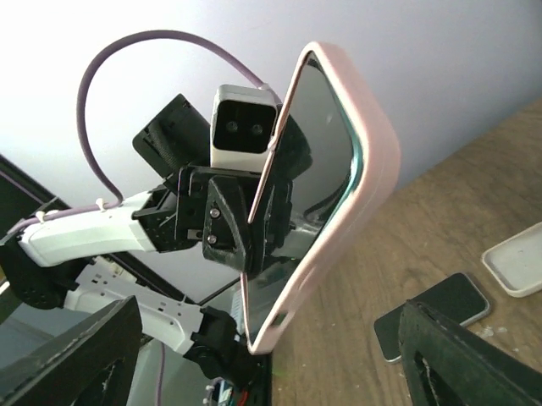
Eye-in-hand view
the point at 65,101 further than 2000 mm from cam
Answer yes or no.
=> no
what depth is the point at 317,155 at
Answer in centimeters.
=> 12.4 cm
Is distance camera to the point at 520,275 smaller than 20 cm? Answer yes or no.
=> no
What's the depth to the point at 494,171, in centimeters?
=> 53.5 cm
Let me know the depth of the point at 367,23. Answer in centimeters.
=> 59.1 cm
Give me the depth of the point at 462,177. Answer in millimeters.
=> 575 mm
